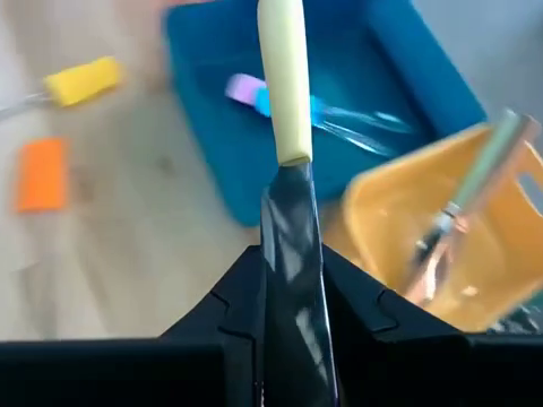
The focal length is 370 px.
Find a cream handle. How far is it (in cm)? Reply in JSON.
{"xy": [281, 23], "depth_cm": 13.2}
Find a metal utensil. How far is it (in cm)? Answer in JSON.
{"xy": [515, 130], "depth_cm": 30.9}
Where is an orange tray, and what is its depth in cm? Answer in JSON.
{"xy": [525, 249], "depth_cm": 34.0}
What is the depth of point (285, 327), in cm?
7.9
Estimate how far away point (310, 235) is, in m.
0.094
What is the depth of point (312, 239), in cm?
9.4
